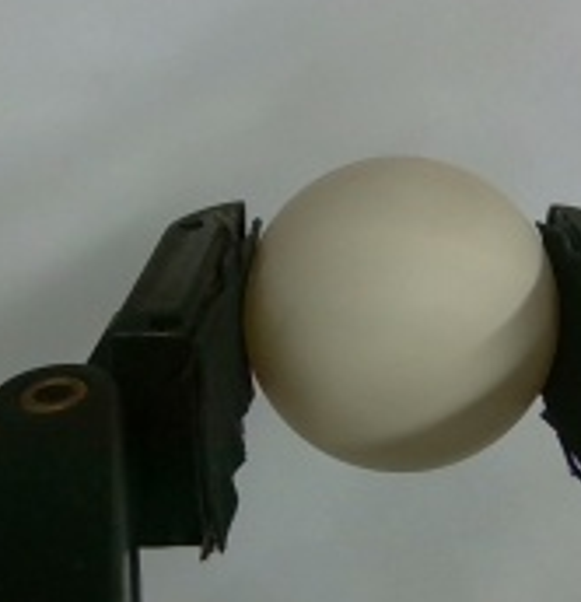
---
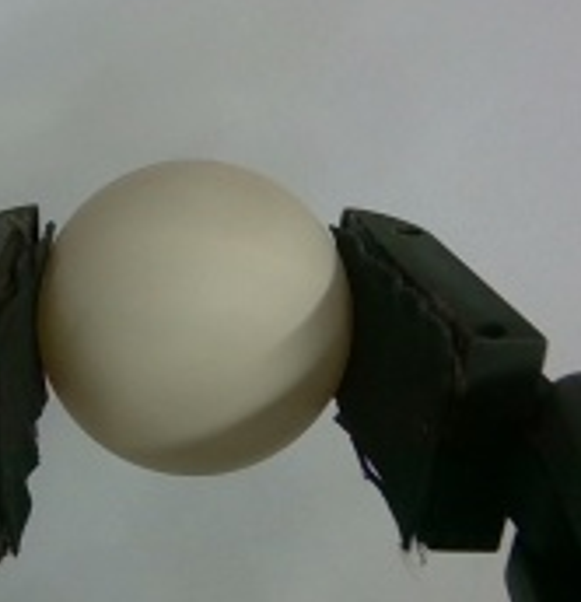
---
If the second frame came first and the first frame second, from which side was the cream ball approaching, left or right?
Left

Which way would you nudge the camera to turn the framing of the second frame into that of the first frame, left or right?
Left

